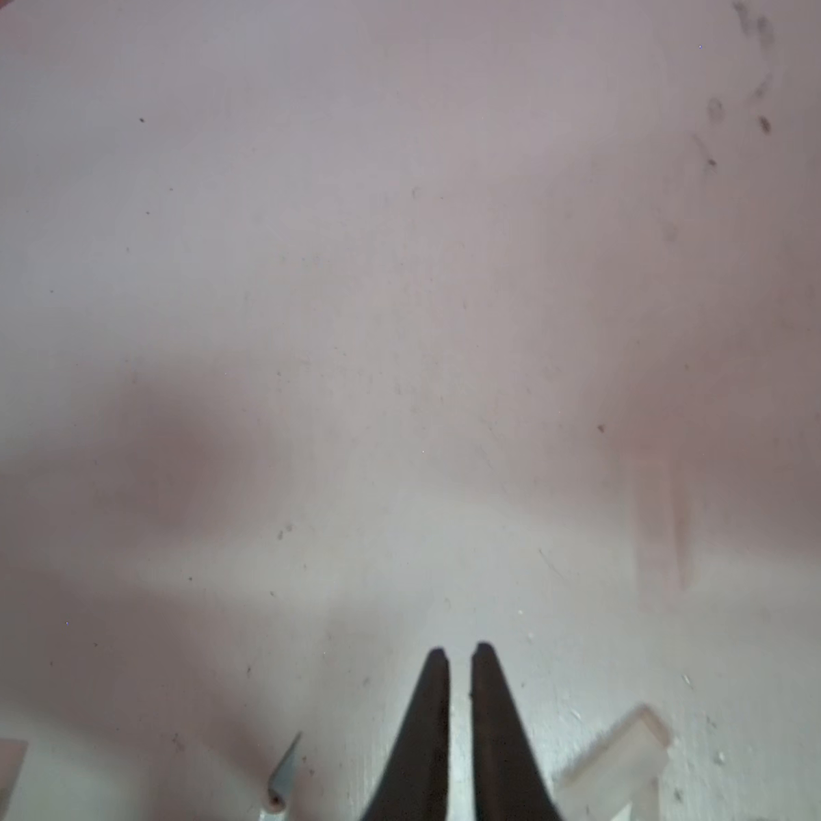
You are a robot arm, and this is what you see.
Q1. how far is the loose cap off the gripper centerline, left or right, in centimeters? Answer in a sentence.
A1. Laterally, the loose cap lies away from the gripper tips by 4.8 centimeters right.

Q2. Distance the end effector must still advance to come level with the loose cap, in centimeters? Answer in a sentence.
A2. The remaining forward travel before the fingers are even with the loose cap is 2.0 centimeters.

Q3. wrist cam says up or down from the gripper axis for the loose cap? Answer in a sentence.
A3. In the wrist camera image, pointing straight at the loose cap requires the gripper to move down.

